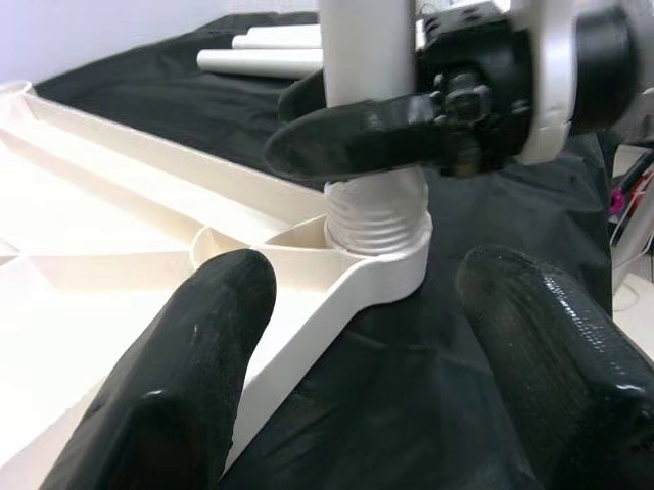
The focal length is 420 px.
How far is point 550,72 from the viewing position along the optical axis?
0.417 ft

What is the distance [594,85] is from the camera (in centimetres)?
13.2

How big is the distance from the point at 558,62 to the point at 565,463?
0.377 feet

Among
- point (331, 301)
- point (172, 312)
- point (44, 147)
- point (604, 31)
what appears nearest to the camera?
point (172, 312)

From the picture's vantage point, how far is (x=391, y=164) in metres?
0.138

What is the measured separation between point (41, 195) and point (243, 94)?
20.1 cm

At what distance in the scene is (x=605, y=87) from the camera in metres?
0.132

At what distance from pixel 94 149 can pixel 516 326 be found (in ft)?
1.205

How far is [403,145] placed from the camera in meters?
0.133

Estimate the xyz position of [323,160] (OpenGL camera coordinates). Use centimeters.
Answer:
(-0.3, 2.8, -14.0)

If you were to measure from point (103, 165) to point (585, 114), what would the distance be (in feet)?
1.068

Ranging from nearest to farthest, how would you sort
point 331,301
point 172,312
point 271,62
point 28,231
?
1. point 172,312
2. point 331,301
3. point 28,231
4. point 271,62

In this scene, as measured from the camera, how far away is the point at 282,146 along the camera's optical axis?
0.145 m

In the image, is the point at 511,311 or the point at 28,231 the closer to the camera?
the point at 511,311

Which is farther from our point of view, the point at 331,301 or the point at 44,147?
the point at 44,147

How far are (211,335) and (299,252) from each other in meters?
0.126

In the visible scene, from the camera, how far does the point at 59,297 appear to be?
0.213m

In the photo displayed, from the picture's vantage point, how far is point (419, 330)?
188 mm

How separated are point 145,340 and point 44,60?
605 millimetres

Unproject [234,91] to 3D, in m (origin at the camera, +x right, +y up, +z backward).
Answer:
(-0.101, 0.154, -0.416)

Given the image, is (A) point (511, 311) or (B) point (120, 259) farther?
(B) point (120, 259)

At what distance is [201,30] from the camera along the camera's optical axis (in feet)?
2.193

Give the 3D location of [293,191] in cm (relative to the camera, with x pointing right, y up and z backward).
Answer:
(-2.3, 2.9, -23.5)
